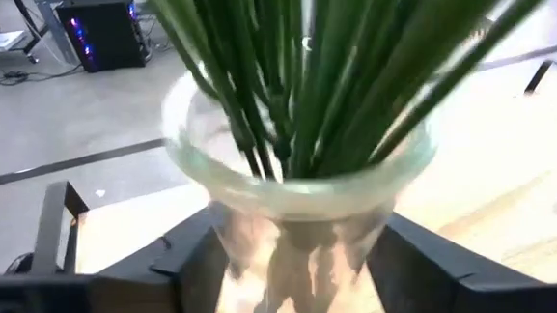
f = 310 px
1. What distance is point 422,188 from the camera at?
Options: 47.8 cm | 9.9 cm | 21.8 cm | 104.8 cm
21.8 cm
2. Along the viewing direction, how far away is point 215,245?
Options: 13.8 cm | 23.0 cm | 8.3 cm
8.3 cm
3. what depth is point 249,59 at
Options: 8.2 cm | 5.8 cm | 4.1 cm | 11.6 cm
5.8 cm
